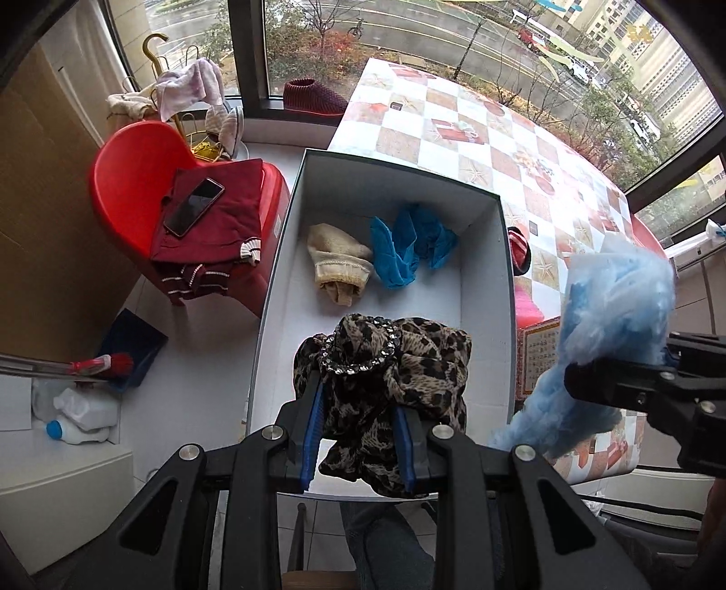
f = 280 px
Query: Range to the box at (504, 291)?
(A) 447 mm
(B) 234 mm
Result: (B) 234 mm
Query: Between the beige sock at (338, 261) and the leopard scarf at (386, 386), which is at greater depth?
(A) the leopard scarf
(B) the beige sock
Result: (B) the beige sock
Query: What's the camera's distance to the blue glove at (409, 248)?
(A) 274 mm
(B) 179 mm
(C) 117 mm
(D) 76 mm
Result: (A) 274 mm
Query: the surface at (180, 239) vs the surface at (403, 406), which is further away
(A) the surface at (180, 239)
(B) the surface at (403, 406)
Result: (A) the surface at (180, 239)
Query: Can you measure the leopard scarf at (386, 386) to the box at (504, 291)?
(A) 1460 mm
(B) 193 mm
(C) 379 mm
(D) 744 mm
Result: (B) 193 mm
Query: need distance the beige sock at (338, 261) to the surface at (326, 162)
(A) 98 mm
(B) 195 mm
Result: (A) 98 mm
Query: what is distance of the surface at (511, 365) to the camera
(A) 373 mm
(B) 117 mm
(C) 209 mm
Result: (C) 209 mm
